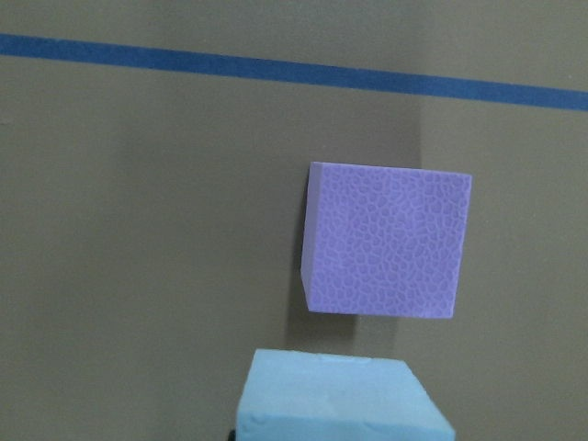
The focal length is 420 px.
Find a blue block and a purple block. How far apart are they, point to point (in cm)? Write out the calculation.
Blue block: pixel (341, 400), depth ~ 12.6 cm
Purple block: pixel (386, 239), depth ~ 17.0 cm
Offset in the image plane ~ 5.1 cm
Depth offset = 17.0 - 12.6 = 4.4 cm
Distance = sqrt(offset in the image plane**2 + depth offset**2) = sqrt(5.1**2 + 4.4**2) = 6.7 cm
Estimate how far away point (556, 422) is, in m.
0.257
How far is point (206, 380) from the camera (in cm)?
24.1
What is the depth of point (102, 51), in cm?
21.0
